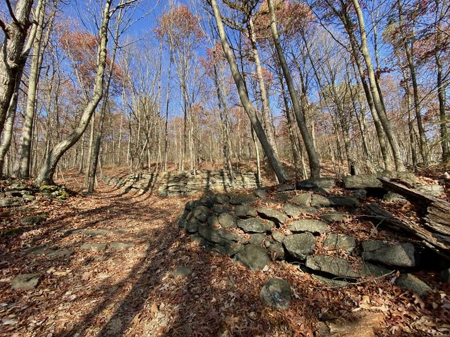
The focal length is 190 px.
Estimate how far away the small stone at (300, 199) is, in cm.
403.1
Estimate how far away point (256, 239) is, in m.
3.762
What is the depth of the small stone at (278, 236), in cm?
354.4
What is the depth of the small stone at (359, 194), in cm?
384.0
